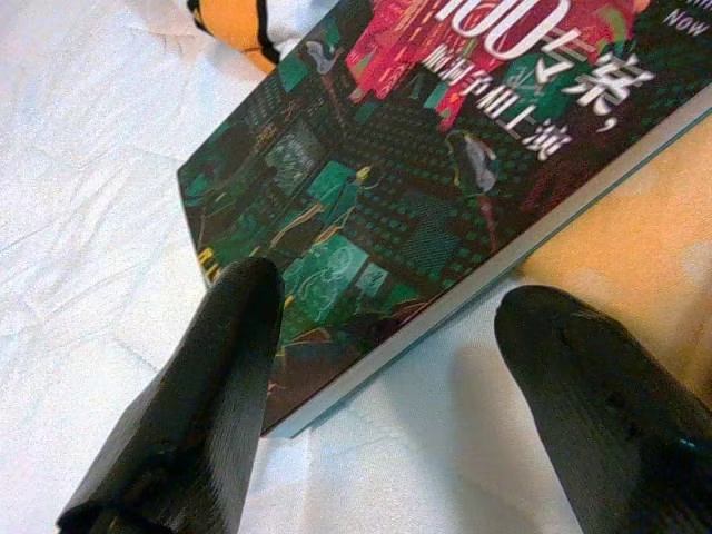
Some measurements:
Q1. Can you tell how far pixel (x=614, y=285) is from the camera? Round it.
A1. 10 cm

Q2. How far apart, point to point, are pixel (x=338, y=306) and pixel (x=101, y=268)? Round it.
A2. 15 cm

Q3. If you measured straight from the book at pixel (x=445, y=145) to pixel (x=670, y=231) with a ruler, what would you get? Round it.
A3. 6 cm

Q4. How far away does pixel (x=338, y=306) sit from the point where this was shot? Round it.
A4. 13 cm

Q5. Straight-line distance, pixel (x=702, y=376) to pixel (x=125, y=42)? Round it.
A5. 37 cm

Q6. Compared with the book at pixel (x=445, y=145), is pixel (x=125, y=42) closer to the camera? (yes/no)
A6. no

Q7. Between pixel (x=524, y=141) and pixel (x=614, y=285), how far is it? Round it.
A7. 4 cm

